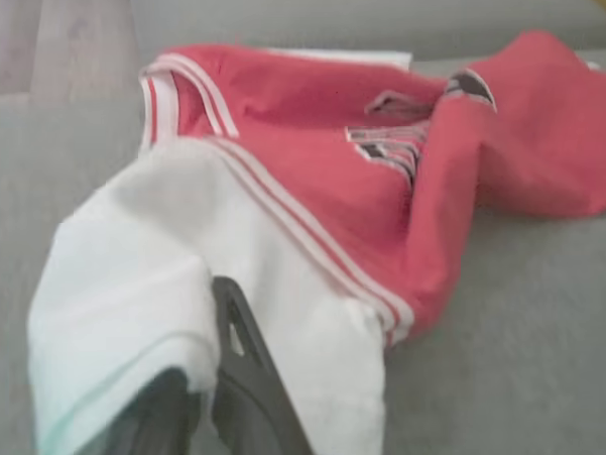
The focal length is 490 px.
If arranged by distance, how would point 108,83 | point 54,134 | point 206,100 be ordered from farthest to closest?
point 108,83 > point 54,134 > point 206,100

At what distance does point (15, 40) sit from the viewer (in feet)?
4.05

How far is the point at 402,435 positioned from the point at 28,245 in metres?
0.17

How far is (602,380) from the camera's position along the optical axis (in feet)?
0.65

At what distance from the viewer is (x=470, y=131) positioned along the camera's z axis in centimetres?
21.6

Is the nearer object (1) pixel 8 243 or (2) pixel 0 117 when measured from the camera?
(1) pixel 8 243

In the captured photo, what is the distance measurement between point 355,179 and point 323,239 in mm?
55

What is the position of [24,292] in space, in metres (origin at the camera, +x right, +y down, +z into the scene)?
(-0.114, 0.026, 0.185)

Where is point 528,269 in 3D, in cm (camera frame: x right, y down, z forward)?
(9.5, 1.9, 23.1)

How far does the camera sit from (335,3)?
57.7cm

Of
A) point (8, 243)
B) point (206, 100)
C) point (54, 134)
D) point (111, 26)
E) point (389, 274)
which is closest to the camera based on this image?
point (389, 274)

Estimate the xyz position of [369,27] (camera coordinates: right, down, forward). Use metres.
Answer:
(0.070, -0.217, 0.570)

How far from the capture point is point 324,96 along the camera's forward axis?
10.38 inches

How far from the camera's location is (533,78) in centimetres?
30.8

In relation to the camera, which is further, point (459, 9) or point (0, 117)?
point (459, 9)

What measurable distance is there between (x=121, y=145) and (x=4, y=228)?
8.6 cm

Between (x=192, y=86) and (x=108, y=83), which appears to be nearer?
(x=192, y=86)

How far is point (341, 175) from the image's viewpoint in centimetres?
20.0

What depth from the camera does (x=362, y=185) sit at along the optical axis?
19.4 centimetres

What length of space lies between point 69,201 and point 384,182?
15.2cm

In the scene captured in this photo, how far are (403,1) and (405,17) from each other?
27 mm

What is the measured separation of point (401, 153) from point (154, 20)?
2.020ft

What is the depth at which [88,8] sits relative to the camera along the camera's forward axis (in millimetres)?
1443
